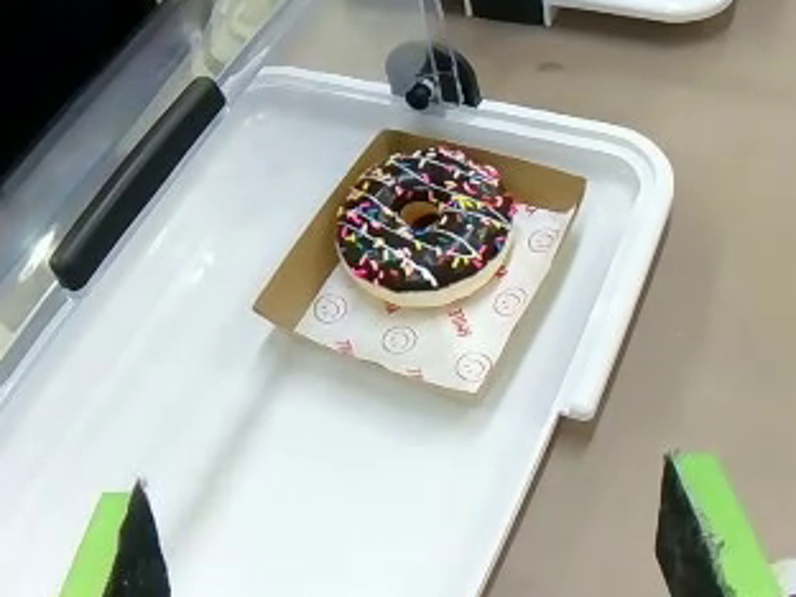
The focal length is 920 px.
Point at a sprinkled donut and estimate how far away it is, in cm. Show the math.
Position in the image: (424, 223)
Opposite edges: (338, 225), (511, 225)
Apparent span = 511 - 338 = 173 px
Actual span: about 9.1 cm
Distance from the camera = focal length * actual span / apparent span = 920 * 9.1 / 173 = 48.4 cm
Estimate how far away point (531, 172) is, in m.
0.50
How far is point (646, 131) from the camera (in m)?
0.54
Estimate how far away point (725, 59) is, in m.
0.57
